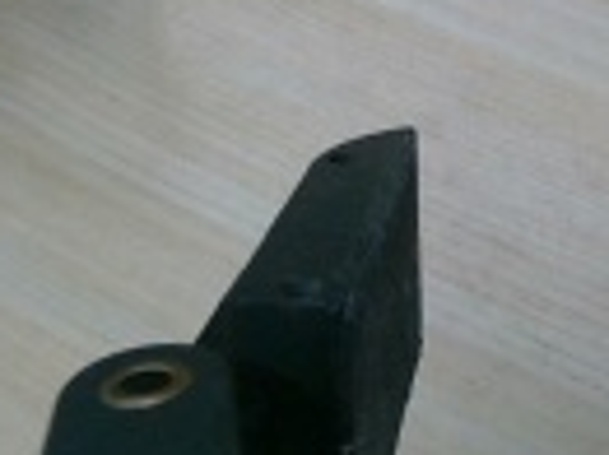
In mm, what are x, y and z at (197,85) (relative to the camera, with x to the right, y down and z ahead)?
(-19, -27, 196)

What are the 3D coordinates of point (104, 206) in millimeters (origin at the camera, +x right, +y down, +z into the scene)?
(-33, -4, 187)

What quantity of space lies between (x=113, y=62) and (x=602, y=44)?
3.63 inches

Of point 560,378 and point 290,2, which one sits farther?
point 290,2

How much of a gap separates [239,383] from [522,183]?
0.107m

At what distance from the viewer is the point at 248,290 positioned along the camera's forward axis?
76mm

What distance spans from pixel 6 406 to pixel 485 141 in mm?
87

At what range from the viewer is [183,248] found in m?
0.180

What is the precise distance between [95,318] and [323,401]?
109 mm

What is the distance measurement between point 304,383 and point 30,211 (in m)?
0.126

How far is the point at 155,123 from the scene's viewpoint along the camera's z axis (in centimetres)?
19.4

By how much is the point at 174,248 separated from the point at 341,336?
4.37 inches

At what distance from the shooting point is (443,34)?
19.0 centimetres

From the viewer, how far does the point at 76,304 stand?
0.590ft

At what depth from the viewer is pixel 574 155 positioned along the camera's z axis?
171 mm

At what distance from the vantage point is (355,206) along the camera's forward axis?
0.086 m

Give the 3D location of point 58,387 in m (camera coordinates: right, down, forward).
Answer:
(-0.037, 0.025, 0.174)

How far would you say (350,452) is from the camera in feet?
0.245

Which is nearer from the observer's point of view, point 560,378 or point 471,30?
point 560,378

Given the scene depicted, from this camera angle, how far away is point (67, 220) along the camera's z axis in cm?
18.8
